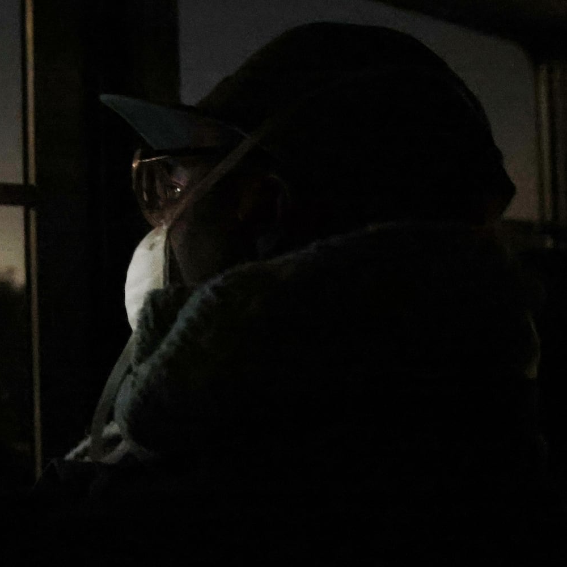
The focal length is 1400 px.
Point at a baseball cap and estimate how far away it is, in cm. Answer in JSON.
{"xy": [342, 114], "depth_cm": 94.0}
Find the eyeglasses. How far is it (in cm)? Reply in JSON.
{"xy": [168, 178], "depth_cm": 102.0}
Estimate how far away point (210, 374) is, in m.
0.84
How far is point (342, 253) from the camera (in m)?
0.86
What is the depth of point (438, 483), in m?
0.86
